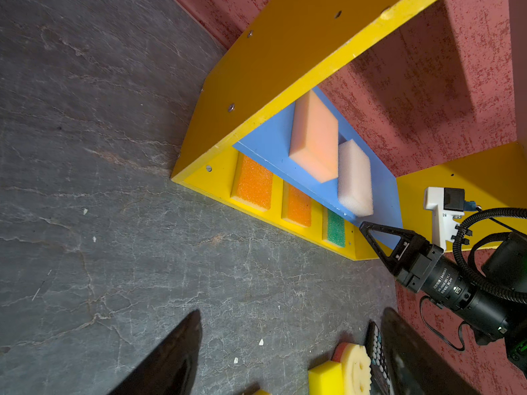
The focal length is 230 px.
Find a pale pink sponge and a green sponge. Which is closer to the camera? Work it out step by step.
Pale pink sponge: pixel (355, 175), depth ≈ 36.4 cm
Green sponge: pixel (332, 221), depth ≈ 54.2 cm
Depths: 36.4 < 54.2
Closer: pale pink sponge
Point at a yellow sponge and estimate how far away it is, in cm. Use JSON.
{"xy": [324, 376], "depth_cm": 40.5}
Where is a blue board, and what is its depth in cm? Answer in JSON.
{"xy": [264, 145], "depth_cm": 26.1}
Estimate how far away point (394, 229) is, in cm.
34.2
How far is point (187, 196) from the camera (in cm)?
32.6
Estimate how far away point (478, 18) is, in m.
0.392
